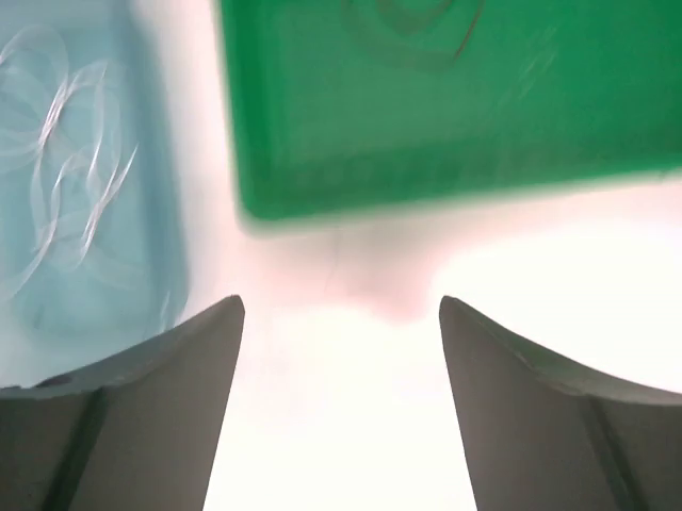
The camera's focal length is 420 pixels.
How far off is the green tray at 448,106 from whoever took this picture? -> 36.2 cm
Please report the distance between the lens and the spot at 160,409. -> 8.5 cm
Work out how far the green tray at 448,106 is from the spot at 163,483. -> 35.4 cm
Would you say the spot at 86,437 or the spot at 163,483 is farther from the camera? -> the spot at 163,483
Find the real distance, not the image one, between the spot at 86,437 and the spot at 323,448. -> 34.0 cm
